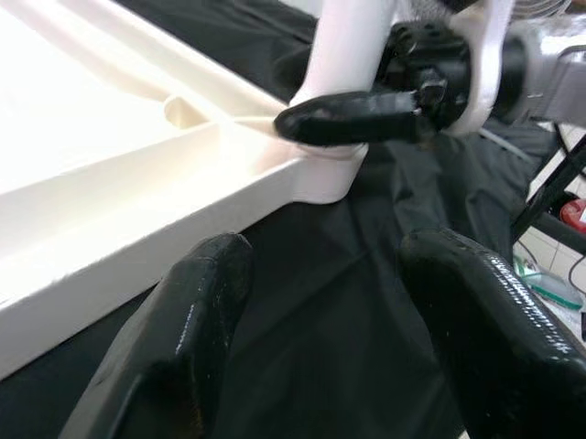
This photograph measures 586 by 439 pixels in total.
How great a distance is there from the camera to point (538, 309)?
61mm

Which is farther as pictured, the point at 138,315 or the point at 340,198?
the point at 340,198

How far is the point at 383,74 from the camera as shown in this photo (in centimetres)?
18.3

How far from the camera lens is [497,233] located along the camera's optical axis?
0.832 ft

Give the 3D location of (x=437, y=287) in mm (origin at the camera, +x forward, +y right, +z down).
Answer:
(80, 30, 15)

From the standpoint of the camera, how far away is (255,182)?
6.84 inches

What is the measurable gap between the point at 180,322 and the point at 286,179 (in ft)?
0.473

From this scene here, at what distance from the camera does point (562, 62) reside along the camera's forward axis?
0.176 metres

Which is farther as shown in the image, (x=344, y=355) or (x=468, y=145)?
(x=468, y=145)

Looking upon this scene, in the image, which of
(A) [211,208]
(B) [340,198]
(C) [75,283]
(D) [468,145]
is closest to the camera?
(C) [75,283]

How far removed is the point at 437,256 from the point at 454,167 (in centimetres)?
25.1

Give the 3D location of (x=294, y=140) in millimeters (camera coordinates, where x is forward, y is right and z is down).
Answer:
(170, -1, -36)

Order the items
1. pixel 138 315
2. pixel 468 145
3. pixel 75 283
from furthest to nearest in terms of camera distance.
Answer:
1. pixel 468 145
2. pixel 75 283
3. pixel 138 315

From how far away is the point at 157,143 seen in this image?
0.181 metres

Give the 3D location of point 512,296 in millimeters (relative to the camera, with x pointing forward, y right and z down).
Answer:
(63, 37, 13)

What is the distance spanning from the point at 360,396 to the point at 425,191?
0.539 feet

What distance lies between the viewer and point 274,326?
163 millimetres

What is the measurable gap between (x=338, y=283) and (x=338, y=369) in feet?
0.148

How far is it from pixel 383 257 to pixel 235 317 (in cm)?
14.0

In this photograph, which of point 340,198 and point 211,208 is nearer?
point 211,208

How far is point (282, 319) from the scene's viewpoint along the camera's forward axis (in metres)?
0.167

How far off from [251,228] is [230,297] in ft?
0.418

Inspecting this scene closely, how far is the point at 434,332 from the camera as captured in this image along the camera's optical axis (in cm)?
8.3
